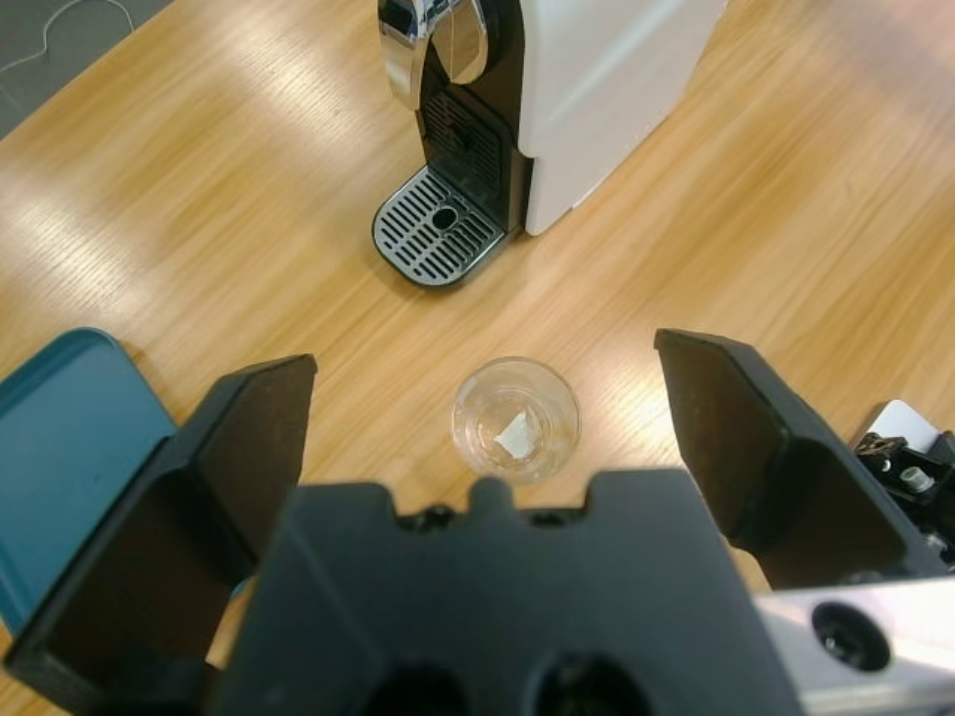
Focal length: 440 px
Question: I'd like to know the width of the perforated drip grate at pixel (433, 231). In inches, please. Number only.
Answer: 3.3

